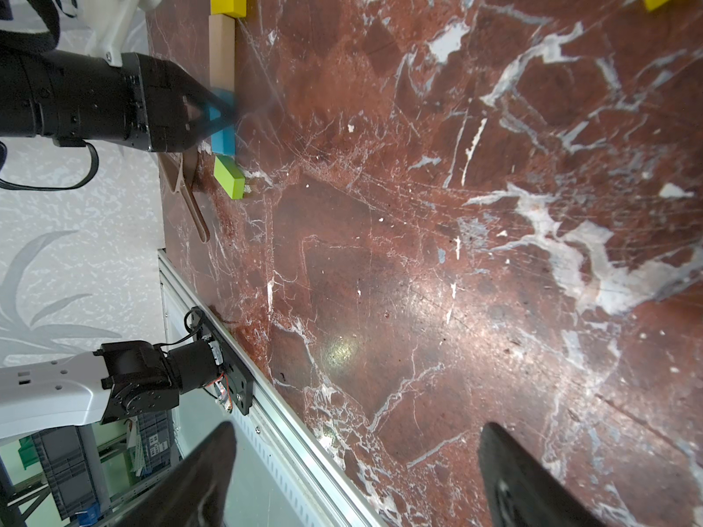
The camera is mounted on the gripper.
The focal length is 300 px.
From the end effector fingertips to the plain tan wooden block near (x=220, y=24) it is 0.354 meters.
